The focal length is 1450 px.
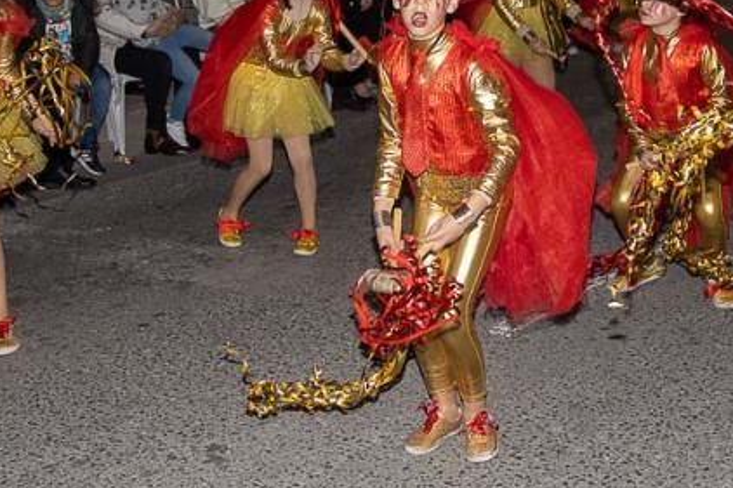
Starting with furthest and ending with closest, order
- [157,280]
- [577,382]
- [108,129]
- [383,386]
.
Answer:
1. [108,129]
2. [157,280]
3. [577,382]
4. [383,386]

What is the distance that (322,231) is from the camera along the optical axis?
312 inches

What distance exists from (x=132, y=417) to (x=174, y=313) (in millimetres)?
1215

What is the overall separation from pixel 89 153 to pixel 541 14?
296cm

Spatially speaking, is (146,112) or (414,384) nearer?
(414,384)

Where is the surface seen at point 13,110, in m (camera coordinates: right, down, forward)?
(-1.47, -0.56, 6.05)

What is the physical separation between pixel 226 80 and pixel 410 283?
10.4 ft

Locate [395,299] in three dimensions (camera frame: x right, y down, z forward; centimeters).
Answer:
(9, 17, 451)

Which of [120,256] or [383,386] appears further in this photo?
[120,256]

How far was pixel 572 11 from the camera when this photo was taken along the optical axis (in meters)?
7.68

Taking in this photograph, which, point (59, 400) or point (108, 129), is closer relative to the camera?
point (59, 400)

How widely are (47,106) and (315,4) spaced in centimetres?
150

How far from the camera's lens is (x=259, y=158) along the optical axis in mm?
7454

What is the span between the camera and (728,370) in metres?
5.81

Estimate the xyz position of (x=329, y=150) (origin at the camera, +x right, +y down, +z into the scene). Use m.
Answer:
(-0.26, -0.64, 9.93)

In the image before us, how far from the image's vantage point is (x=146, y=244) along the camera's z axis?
7.82m

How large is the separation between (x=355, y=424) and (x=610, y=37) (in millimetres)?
4808

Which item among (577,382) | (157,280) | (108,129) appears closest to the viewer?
(577,382)

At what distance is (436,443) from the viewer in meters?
5.15

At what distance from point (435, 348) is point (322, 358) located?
120cm

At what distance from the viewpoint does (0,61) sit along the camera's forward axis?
5951 millimetres

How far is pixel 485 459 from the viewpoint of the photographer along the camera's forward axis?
504 centimetres

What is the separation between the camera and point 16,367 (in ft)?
19.9
